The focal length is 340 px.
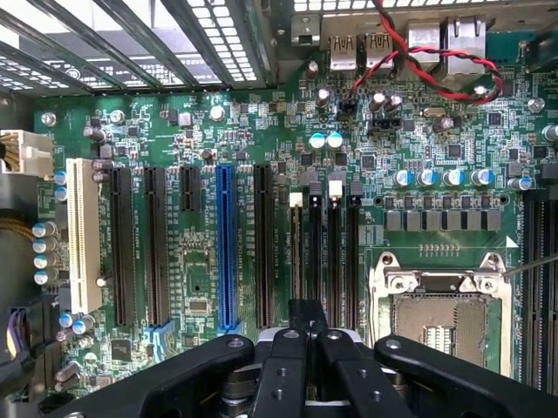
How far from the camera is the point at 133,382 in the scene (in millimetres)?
82

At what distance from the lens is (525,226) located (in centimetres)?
18.3

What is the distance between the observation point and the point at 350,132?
0.188 metres

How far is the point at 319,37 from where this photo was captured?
16.4 cm

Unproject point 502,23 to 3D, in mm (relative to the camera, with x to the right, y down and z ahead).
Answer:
(106, -90, 160)

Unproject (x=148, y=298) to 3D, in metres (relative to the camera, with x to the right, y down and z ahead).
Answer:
(-0.073, 0.048, 0.193)

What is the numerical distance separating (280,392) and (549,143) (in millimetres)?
194

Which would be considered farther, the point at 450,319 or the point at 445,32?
the point at 450,319

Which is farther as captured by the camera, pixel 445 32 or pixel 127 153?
pixel 127 153

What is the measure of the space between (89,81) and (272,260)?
137 mm

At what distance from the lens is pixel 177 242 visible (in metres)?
0.198

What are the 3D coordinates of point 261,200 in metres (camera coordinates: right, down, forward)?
(-0.009, -0.007, 0.184)

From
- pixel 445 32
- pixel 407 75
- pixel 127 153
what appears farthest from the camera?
pixel 127 153

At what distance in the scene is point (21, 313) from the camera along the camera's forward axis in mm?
179

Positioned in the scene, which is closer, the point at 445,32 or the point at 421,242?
the point at 445,32

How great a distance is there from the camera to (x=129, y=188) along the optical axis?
195 millimetres

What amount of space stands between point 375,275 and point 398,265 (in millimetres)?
14

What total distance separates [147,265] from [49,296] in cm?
6.5

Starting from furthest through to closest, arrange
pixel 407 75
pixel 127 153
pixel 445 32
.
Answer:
pixel 127 153
pixel 407 75
pixel 445 32

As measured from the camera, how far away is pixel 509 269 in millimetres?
185

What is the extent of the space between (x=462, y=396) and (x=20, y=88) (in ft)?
0.784

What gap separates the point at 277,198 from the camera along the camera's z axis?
0.192m

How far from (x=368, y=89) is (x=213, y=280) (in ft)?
0.452
